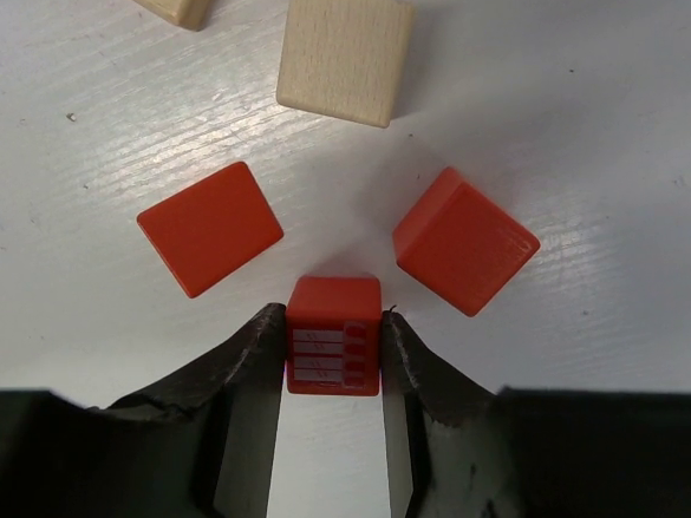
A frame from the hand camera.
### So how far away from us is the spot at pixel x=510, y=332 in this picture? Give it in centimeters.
around 16.9 cm

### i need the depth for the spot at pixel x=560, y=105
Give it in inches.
around 5.6 in

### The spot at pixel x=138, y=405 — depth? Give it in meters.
around 0.071 m

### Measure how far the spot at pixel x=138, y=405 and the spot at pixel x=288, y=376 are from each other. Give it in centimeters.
around 7.5 cm

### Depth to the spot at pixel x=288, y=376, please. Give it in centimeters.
around 14.3 cm

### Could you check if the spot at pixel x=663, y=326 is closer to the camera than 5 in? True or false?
false

